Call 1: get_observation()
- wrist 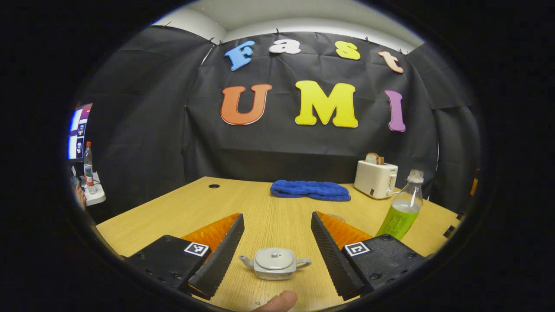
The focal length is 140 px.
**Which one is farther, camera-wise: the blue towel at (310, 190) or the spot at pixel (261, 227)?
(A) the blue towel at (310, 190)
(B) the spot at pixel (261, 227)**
(A) the blue towel at (310, 190)

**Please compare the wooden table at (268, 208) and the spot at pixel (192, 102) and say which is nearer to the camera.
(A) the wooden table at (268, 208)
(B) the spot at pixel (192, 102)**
(A) the wooden table at (268, 208)

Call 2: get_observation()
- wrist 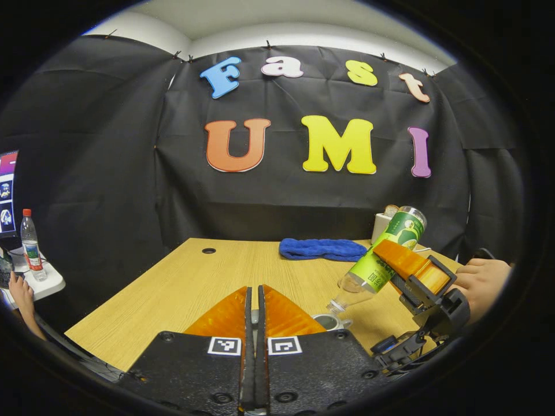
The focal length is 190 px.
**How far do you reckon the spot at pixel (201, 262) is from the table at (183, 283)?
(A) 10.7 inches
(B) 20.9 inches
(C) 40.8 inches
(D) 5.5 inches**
(D) 5.5 inches

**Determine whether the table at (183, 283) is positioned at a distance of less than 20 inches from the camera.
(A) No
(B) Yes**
(B) Yes

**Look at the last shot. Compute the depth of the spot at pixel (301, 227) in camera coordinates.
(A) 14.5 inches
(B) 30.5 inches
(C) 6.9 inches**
(B) 30.5 inches

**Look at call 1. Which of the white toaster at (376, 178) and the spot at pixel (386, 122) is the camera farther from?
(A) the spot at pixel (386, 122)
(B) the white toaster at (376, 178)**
(A) the spot at pixel (386, 122)

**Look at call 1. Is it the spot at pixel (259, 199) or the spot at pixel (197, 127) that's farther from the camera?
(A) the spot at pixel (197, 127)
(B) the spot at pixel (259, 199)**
(A) the spot at pixel (197, 127)

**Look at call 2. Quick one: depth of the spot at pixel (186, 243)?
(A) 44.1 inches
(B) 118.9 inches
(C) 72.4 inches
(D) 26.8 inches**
(D) 26.8 inches

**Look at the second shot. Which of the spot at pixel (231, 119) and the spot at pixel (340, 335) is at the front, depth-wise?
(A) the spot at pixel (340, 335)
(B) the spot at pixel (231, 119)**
(A) the spot at pixel (340, 335)

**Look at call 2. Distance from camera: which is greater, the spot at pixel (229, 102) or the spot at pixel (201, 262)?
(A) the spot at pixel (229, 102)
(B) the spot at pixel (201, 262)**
(A) the spot at pixel (229, 102)

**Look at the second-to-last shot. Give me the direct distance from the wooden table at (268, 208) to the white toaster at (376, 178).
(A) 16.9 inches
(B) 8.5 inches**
(A) 16.9 inches

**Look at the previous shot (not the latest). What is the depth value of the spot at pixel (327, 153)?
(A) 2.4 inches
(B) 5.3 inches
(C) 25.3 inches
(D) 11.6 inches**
(C) 25.3 inches

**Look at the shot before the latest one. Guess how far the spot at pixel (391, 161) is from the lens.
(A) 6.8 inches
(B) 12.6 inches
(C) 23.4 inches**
(C) 23.4 inches

